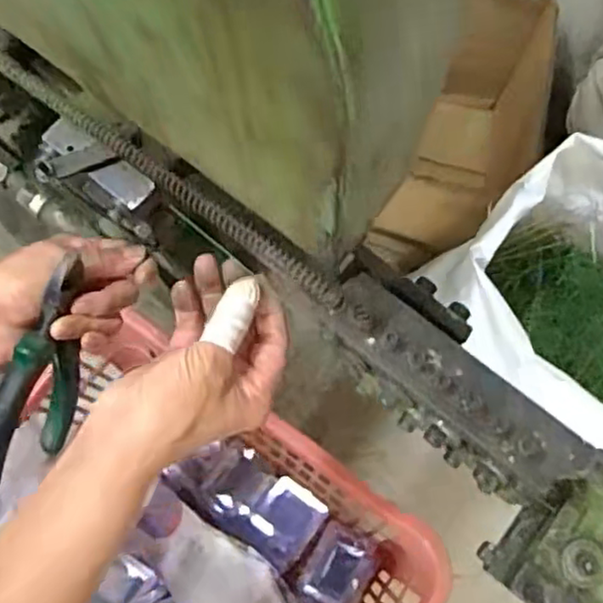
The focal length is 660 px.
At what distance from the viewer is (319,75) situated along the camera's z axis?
0.17 metres

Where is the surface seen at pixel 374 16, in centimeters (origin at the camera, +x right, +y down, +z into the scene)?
(2.0, -7.7, 17.5)

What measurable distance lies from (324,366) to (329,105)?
93.1cm

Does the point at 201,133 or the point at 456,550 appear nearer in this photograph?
the point at 201,133

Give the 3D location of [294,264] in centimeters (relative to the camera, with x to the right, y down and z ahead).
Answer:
(-0.4, -1.9, 34.5)

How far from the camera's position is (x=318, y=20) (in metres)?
0.16

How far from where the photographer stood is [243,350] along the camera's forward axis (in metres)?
0.41

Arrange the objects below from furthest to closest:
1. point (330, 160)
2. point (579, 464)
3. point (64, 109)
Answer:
point (64, 109)
point (579, 464)
point (330, 160)

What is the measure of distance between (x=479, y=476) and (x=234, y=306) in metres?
0.16

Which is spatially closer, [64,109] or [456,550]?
[64,109]

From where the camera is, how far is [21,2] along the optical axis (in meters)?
0.29

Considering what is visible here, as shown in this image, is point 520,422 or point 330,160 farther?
point 520,422

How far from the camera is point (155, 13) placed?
21.1 centimetres

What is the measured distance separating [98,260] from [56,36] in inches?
7.01

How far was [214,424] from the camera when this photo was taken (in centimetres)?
36.0

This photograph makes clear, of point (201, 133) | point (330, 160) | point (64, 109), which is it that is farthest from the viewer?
point (64, 109)

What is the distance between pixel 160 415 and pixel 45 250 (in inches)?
5.87

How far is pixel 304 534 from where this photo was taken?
788 millimetres

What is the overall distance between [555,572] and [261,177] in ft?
0.83

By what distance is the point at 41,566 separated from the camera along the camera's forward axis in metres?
0.33

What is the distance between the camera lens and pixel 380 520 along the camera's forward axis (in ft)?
2.28

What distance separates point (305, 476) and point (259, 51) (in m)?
0.65

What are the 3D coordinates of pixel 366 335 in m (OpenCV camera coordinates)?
(0.033, 0.017, 0.338)
